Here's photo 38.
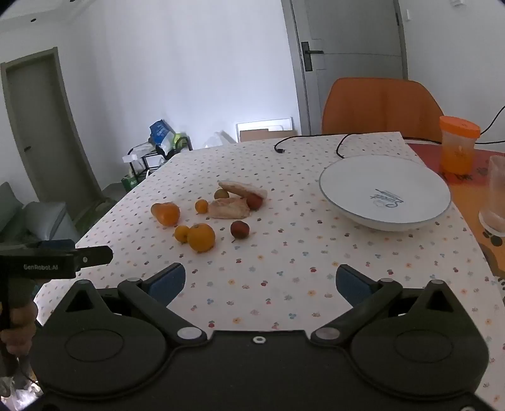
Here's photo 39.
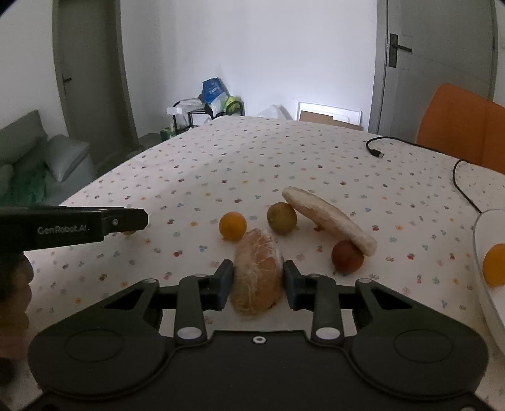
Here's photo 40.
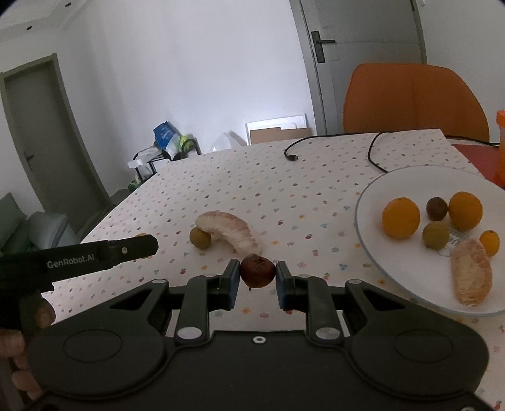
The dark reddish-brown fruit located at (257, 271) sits 12.3 centimeters from the camera.
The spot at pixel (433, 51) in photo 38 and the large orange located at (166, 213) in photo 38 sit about 155.8 centimeters from each other.
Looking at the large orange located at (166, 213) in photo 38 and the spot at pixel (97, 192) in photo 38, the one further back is the spot at pixel (97, 192) in photo 38.
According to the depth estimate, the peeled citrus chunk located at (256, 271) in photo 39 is 12.0 centimeters from the camera.
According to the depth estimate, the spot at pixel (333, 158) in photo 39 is 32.6 centimeters from the camera.
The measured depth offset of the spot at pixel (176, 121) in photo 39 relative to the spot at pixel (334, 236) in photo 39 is 183.0 centimeters.
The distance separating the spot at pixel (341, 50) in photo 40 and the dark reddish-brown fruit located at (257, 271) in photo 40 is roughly 164.7 centimeters.
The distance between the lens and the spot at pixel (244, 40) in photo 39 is 147.1 centimeters.
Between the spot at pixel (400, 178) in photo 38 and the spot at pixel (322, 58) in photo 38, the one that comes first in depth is the spot at pixel (400, 178) in photo 38.
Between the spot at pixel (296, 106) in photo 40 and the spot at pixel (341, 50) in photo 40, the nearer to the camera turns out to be the spot at pixel (341, 50) in photo 40.
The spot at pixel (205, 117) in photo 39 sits 189.7 centimeters from the camera.
